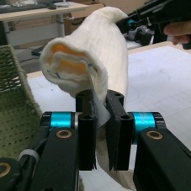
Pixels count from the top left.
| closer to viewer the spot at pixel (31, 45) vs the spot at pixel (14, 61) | spot at pixel (14, 61) |
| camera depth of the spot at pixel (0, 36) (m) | 2.37 |
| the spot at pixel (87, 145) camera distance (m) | 0.08 |
